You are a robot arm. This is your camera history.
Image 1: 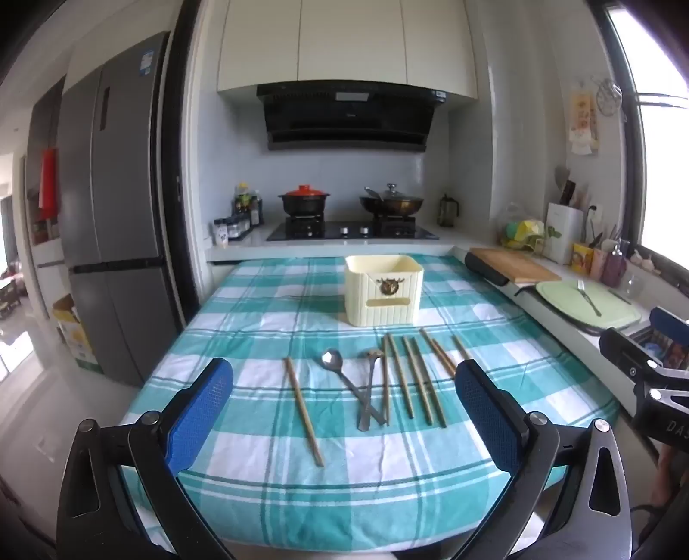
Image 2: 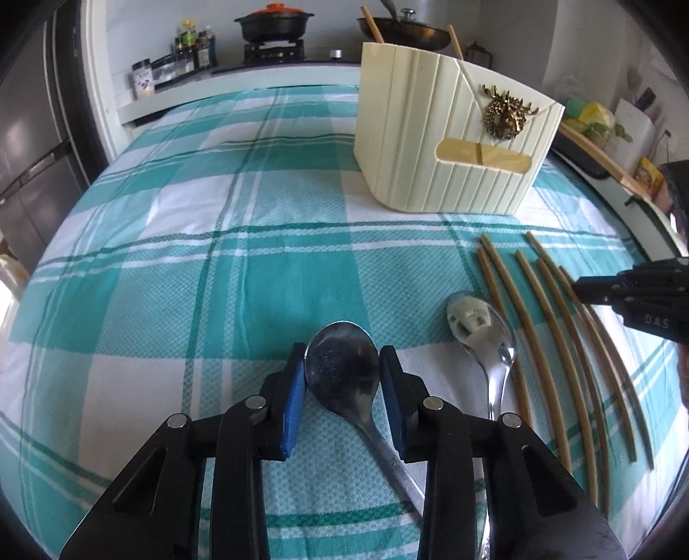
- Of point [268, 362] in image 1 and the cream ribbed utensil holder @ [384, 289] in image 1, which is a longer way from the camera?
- The cream ribbed utensil holder @ [384, 289] in image 1.
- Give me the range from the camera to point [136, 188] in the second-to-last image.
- 793 millimetres.
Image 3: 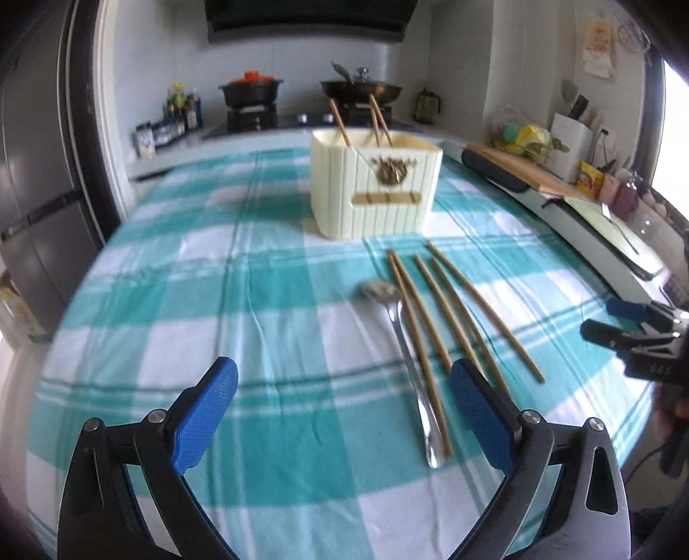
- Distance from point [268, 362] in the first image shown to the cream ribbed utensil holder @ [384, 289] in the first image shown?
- 270 millimetres.
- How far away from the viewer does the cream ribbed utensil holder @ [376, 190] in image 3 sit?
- 307 millimetres.
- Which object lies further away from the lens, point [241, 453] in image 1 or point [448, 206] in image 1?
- Point [448, 206] in image 1.
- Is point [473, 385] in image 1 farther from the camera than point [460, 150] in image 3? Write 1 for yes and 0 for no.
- 0
